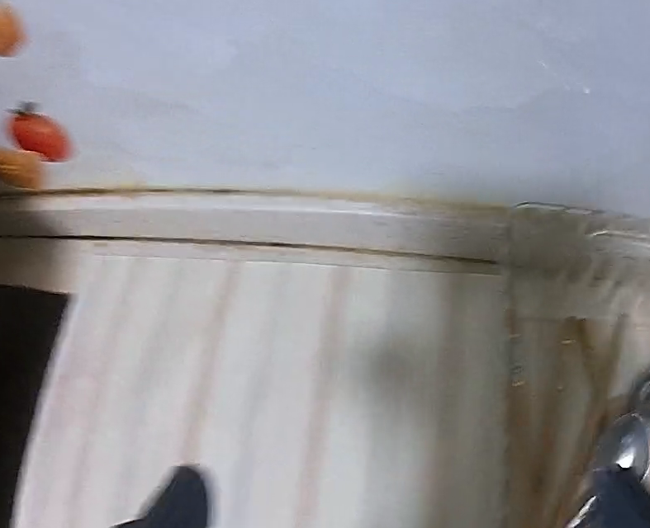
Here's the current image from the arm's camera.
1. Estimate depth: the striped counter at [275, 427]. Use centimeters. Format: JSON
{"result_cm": 29.7}
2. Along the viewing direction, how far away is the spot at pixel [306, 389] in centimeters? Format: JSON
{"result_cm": 30.8}
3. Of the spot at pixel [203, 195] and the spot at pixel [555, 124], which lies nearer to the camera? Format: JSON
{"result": "spot at pixel [555, 124]"}
